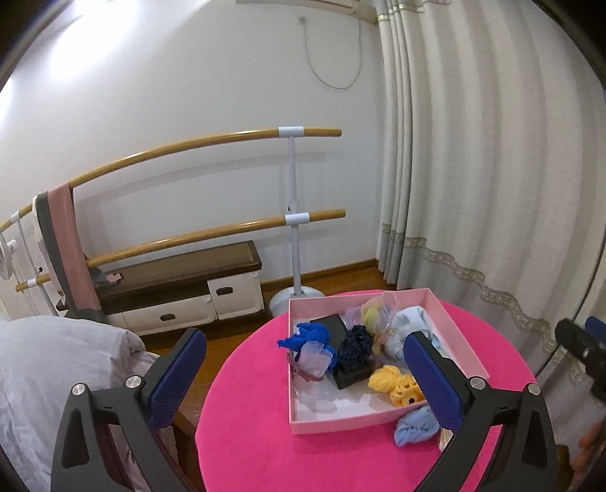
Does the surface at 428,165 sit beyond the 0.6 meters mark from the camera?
Yes.

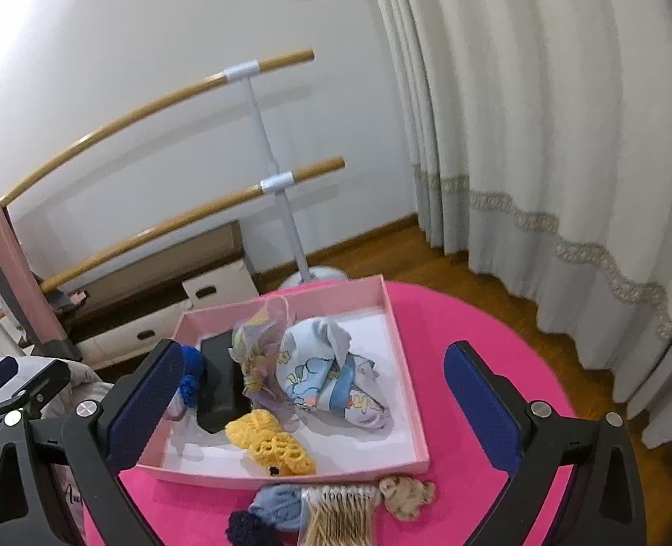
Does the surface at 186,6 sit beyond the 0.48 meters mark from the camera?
Yes.

